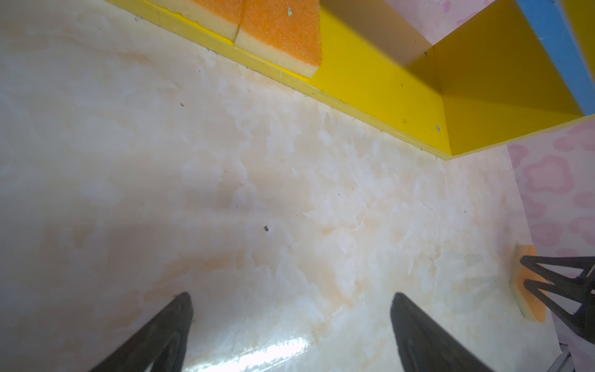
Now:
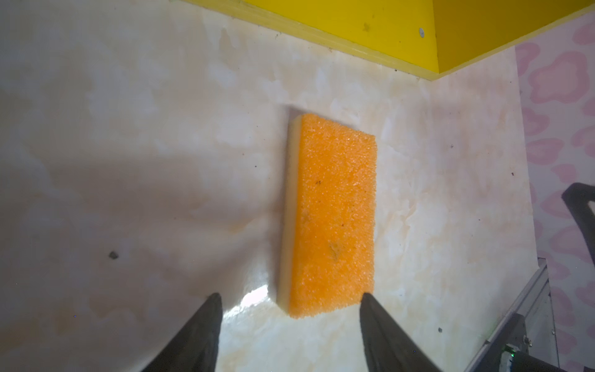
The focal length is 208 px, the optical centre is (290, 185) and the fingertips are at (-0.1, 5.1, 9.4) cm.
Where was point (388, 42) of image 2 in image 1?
[417, 131]
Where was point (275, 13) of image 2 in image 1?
[356, 108]
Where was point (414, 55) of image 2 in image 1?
[434, 141]
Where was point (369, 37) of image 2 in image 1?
[405, 126]
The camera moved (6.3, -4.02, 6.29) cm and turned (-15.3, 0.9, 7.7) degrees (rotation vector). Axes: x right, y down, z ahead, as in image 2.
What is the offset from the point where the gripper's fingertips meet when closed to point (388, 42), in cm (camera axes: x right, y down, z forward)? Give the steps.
Match in image 1: (417, 131)
Lens distortion: small
With the camera's turn undone = (417, 131) rotated by (15.3, -0.9, -7.7) degrees = (415, 47)
Parallax in x = 415 - 388 = 27 px
Pixels from centre = 415 - 290 = 125 px
Depth = (focal length * move right - pixels from centre * move ahead) / parallax = (208 * 6.3 - 125 * 6.29) / 27 = (1310.4 - 786.25) / 27 = 524.15 / 27 = 19.4 cm
Right of the camera: about 9.2 cm
Down from the camera: about -12.6 cm
From the fingertips = (right, down, depth) - fingertips = (9.2, -12.6, 19.4) - (-0.1, 5.1, 9.4) = (9.3, -17.7, 10.0) cm
Between the fingers? no
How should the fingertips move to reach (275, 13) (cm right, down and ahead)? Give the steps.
Match in image 1: (356, 108)
Lens distortion: small
With the camera's turn undone = (356, 108) rotated by (15.3, -0.9, -7.7) degrees = (346, 27)
Parallax in x = 346 - 275 = 71 px
Pixels from centre = 346 - 290 = 56 px
Depth = (focal length * move right - pixels from centre * move ahead) / parallax = (208 * 6.3 - 56 * 6.29) / 71 = (1310.4 - 352.24) / 71 = 958.16 / 71 = 13.5 cm
Right of the camera: about -0.9 cm
Down from the camera: about -10.5 cm
From the fingertips = (right, down, depth) - fingertips = (-0.9, -10.5, 13.5) - (-0.1, 5.1, 9.4) = (-0.8, -15.6, 4.1) cm
Between the fingers? no
